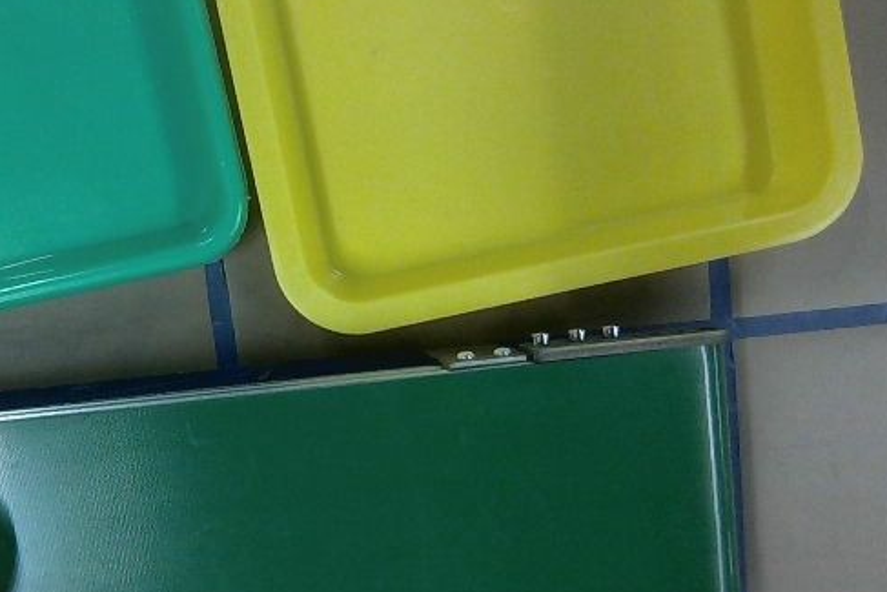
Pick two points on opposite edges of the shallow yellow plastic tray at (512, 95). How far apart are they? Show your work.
Actual size ≈ 25.9 cm
Opposite edges: (242, 118), (840, 18)
Size in pixels = √((840 − 242)² + (118 − 18)²) = 606 px
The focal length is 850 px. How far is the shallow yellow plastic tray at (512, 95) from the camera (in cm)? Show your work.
Depth = focal length × actual size ÷ size in pixels = 850 × 25.9 ÷ 606 = 36.3 cm
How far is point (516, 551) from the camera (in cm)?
34.0
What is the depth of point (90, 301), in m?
0.397
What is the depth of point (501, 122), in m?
0.392
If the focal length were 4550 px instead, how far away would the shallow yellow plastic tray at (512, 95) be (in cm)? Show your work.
Depth = focal length × actual size ÷ size in pixels = 4550 × 25.9 ÷ 606 = 194.5 cm
